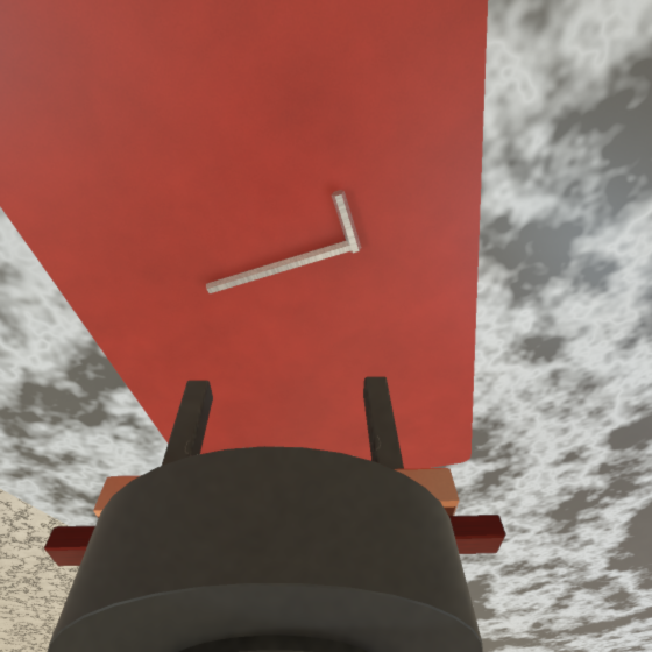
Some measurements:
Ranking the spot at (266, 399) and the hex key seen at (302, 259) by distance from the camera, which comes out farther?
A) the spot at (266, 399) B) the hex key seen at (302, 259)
A
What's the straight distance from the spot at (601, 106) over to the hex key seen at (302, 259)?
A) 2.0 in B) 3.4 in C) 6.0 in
C
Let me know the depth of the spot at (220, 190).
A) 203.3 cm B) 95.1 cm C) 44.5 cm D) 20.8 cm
D
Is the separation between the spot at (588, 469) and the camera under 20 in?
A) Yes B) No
A
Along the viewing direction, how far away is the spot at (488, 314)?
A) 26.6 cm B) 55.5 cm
A
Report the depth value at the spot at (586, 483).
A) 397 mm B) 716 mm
A
